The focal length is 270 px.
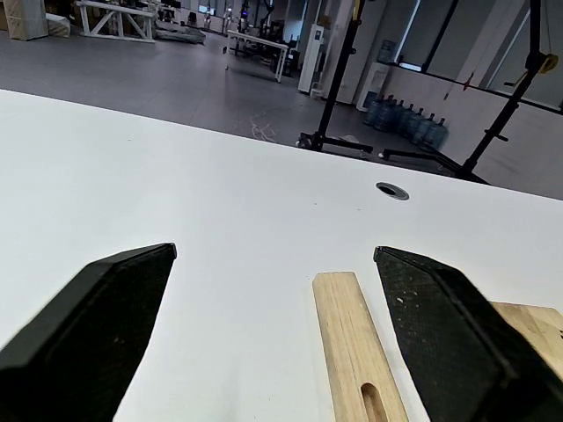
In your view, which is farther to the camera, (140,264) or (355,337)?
(355,337)

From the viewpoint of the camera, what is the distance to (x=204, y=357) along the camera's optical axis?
0.173 meters

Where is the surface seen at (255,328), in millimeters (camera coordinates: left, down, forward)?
(19, 73, 197)

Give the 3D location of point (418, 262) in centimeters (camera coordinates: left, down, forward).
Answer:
(-3.9, 0.9, 7.5)

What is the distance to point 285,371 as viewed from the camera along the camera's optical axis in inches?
7.00

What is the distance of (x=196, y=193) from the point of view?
32.1 cm

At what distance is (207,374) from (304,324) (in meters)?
0.080

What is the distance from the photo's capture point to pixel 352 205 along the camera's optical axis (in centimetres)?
39.0

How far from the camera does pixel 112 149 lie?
1.172 ft

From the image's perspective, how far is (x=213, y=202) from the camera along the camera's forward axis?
31.3cm

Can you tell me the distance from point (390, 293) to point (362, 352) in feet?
0.342

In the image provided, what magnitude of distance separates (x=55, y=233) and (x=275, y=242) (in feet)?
0.633

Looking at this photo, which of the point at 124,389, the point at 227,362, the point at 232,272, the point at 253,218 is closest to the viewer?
the point at 124,389

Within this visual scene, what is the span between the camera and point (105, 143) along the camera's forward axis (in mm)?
364

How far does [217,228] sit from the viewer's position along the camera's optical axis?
27.9 centimetres

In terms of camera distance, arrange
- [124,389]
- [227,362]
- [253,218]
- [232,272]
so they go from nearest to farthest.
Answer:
1. [124,389]
2. [227,362]
3. [232,272]
4. [253,218]

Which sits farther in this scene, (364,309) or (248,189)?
(248,189)

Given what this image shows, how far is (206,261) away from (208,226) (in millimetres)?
51

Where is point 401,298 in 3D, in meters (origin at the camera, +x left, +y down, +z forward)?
(-0.037, 0.021, 0.082)

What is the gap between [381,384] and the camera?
16.0cm

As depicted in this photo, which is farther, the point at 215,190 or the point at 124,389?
the point at 215,190

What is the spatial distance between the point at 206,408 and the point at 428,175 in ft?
1.989

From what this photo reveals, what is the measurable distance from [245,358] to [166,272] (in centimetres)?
11.3
